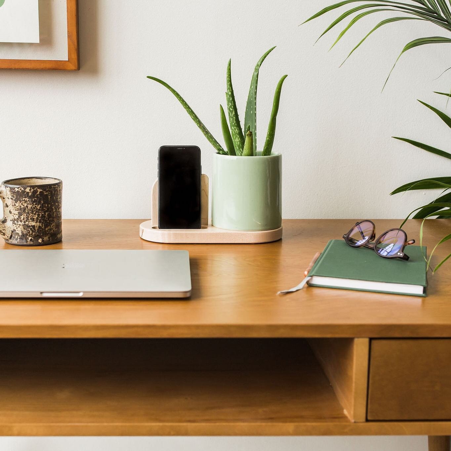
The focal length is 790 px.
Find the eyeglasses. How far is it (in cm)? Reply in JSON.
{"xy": [382, 243], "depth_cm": 130.4}
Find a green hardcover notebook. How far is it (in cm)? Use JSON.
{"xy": [370, 270], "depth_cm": 119.2}
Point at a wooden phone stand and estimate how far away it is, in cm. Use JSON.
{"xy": [204, 230], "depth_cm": 140.2}
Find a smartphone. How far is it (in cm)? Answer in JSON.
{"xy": [179, 187], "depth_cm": 140.4}
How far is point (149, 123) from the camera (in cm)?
157.8
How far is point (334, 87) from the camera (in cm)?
158.5
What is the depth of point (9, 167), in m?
1.591
